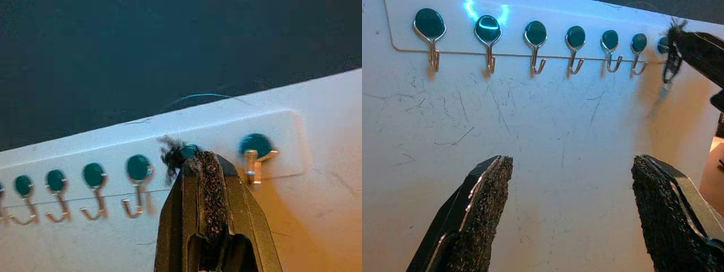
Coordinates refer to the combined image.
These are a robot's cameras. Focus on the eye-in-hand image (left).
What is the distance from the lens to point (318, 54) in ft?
0.42

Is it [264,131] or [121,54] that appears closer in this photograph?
[264,131]

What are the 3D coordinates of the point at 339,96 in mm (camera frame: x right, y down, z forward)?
(85, -20, 123)

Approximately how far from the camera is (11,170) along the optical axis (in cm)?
20.7

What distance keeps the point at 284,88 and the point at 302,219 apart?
76mm

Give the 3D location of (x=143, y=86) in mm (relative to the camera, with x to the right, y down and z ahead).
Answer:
(-28, -33, 163)

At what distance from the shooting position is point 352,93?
0.12 meters

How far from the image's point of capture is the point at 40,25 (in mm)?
195

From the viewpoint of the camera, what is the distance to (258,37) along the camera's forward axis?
138 mm

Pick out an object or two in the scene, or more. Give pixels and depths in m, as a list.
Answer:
- dark frayed tuft (169, 155): 0.153 m

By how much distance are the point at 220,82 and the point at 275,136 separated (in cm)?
4.7

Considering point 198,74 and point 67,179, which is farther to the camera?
point 67,179

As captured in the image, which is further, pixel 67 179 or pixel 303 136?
pixel 67 179

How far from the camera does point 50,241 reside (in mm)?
199

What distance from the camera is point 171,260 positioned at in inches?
2.39

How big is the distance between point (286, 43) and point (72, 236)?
216 mm

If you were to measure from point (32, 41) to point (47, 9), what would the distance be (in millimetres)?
31

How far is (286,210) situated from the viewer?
0.13 metres
